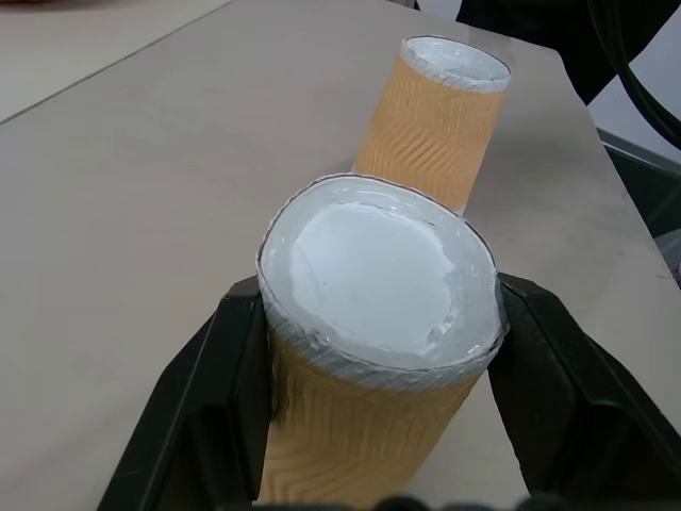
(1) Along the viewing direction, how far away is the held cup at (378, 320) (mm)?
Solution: About 75 millimeters
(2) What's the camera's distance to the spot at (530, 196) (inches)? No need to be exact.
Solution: About 11 inches
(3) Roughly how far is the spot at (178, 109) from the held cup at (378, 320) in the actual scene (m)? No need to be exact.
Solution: About 0.25 meters
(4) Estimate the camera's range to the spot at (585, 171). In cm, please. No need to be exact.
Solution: About 32 centimeters
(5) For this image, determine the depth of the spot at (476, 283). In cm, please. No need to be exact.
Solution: About 9 centimeters
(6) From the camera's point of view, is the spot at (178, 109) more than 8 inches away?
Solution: Yes
